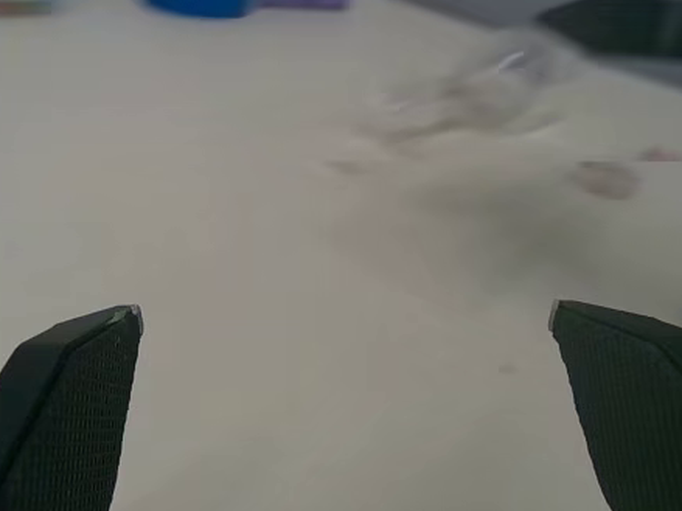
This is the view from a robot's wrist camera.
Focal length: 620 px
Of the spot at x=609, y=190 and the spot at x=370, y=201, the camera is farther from the spot at x=609, y=190.
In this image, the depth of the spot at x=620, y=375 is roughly 8 centimetres.
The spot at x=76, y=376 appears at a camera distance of 7 centimetres.
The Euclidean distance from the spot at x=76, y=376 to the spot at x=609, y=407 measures 7 centimetres.
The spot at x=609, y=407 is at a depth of 9 centimetres.
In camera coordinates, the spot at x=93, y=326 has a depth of 8 centimetres.
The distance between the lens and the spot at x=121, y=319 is 9 centimetres.
